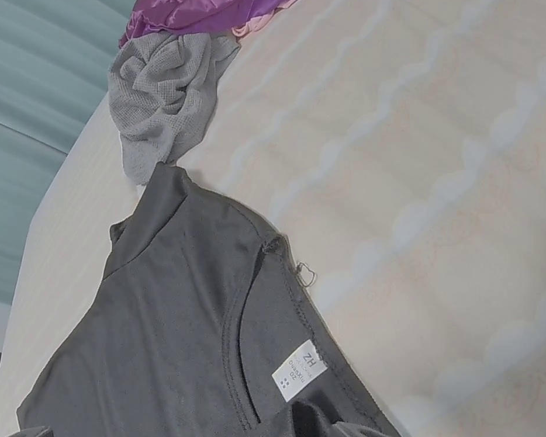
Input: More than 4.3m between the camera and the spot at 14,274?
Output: no
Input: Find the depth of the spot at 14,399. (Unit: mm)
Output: Estimated at 452mm.
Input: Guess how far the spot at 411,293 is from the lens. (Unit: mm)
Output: 147mm from the camera.
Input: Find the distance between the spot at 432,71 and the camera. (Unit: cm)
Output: About 19.7cm from the camera.
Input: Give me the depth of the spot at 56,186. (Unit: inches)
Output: I'd say 42.0in.
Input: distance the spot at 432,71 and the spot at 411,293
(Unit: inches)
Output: That's roughly 5.9in.
